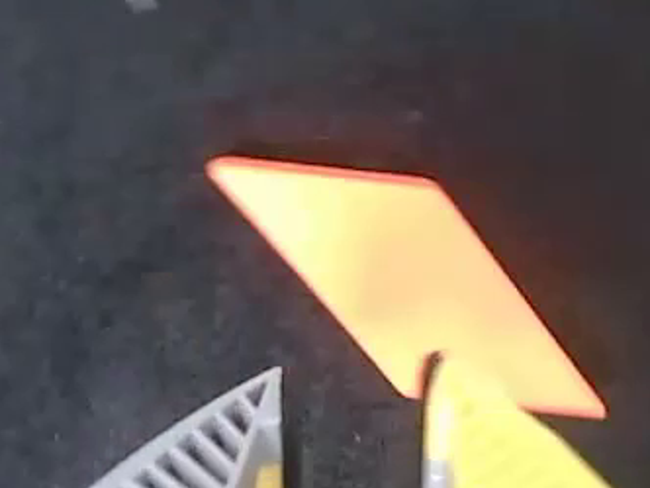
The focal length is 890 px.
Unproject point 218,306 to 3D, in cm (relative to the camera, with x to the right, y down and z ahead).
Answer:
(-1.8, 1.1, 15.2)

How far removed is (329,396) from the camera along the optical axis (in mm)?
157

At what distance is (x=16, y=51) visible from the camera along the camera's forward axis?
0.140 metres

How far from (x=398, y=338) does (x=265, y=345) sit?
0.023m

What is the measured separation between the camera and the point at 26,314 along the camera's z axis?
6.00 inches

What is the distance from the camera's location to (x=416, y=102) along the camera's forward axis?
142 mm

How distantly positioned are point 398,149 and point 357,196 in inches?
0.41

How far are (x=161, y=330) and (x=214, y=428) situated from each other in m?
0.036

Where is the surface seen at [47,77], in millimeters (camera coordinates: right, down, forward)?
(-43, -26, 141)

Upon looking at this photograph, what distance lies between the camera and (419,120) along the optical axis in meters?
0.143

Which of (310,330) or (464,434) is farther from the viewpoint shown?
(310,330)

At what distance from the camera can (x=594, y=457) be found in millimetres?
161

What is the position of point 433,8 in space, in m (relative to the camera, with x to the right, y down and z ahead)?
(0.017, -0.036, 0.138)

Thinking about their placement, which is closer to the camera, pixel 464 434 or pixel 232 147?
pixel 464 434

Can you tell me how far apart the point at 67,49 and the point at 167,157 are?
0.022 meters

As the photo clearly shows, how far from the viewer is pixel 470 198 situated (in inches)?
5.79

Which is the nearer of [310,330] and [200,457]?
[200,457]

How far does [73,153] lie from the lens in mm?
145

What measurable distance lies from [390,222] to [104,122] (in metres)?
0.048

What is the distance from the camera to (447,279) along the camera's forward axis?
0.482 feet

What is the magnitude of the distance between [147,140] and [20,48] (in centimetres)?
2.4
